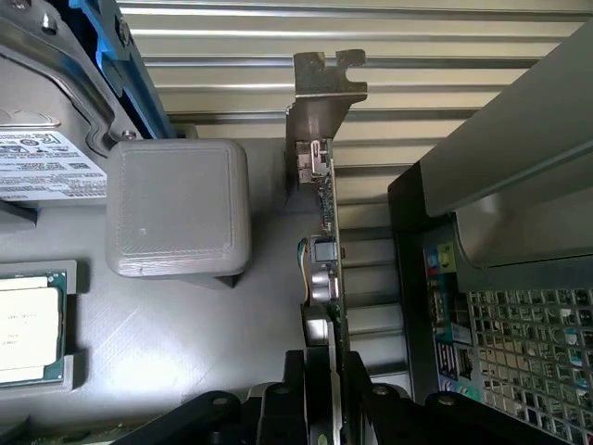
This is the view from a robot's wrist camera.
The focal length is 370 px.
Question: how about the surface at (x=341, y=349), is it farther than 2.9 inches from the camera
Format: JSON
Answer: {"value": true}

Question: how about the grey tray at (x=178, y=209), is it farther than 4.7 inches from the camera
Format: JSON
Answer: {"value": false}

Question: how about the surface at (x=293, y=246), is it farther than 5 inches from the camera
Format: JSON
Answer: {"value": true}

